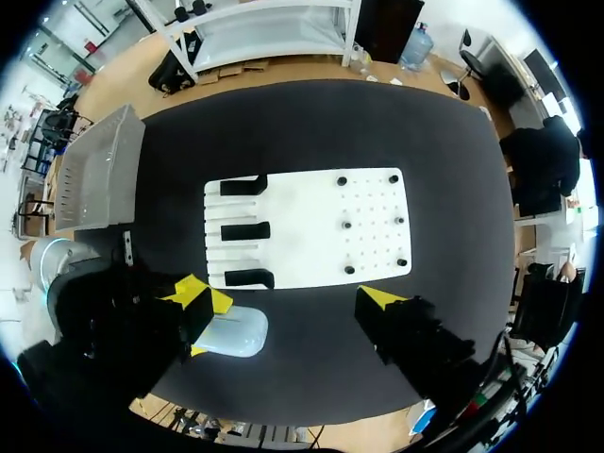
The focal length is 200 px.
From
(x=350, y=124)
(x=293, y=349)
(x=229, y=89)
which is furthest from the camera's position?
(x=229, y=89)

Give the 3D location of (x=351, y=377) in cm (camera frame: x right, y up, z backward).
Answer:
(10.2, -26.5, -24.5)

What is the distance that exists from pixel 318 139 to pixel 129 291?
302 mm

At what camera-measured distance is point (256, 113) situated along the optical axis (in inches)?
11.44

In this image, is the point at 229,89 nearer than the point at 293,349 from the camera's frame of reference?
No

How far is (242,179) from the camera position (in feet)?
0.921

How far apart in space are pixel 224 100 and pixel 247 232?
0.807ft

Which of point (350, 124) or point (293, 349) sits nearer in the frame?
point (293, 349)

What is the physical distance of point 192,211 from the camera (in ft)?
0.923

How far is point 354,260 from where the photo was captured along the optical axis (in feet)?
0.846

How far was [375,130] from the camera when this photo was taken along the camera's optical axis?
277 millimetres

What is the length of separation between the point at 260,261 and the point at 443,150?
0.366 metres

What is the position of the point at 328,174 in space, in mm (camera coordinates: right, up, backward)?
(53, 64, -270)

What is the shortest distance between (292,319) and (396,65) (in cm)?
180.0

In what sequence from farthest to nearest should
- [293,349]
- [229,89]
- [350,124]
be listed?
[229,89], [350,124], [293,349]

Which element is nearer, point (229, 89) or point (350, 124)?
point (350, 124)

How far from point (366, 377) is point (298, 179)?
0.348m

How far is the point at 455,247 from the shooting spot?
0.253 m

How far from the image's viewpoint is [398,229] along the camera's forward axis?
25.9cm

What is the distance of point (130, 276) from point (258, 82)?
54.53 inches

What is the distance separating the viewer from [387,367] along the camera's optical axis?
0.795ft

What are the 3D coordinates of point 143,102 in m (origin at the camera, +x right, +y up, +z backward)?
(-1.306, 1.051, -1.181)

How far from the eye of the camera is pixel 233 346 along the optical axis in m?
0.099
